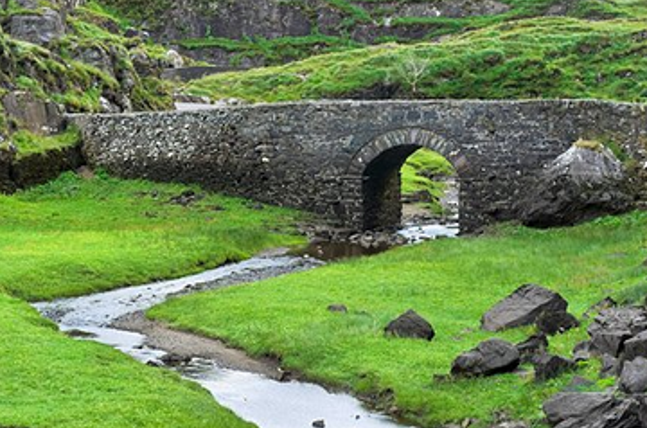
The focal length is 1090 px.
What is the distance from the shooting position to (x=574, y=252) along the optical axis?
5001 centimetres

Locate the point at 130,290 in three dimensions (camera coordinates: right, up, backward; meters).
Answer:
(-8.45, -3.34, -47.36)

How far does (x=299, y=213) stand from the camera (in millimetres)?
69552

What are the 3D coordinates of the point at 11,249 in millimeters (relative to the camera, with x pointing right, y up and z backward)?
(-14954, -1679, -51621)

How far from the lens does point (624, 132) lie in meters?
58.8

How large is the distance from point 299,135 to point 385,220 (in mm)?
7966

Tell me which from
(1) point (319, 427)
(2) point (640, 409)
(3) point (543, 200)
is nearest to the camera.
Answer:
(2) point (640, 409)

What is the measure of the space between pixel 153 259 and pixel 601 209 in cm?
2330

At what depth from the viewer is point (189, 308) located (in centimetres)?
4181

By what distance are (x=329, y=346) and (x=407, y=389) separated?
4.96 meters

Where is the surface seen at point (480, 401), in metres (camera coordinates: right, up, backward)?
(4.03, -4.83, -28.34)

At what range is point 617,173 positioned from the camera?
57859 mm

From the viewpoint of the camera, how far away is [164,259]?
52184 mm

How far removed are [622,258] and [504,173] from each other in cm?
1726

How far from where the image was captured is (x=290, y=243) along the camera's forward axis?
203ft

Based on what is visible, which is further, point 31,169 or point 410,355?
point 31,169

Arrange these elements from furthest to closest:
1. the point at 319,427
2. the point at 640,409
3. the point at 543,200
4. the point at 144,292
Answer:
the point at 543,200
the point at 144,292
the point at 319,427
the point at 640,409

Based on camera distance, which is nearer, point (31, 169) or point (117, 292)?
point (117, 292)

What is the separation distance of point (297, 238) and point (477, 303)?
23.8 m

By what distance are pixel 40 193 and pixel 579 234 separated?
115 feet

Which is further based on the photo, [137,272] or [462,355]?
[137,272]

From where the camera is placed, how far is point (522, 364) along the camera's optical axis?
3073cm

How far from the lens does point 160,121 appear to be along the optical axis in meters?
75.6
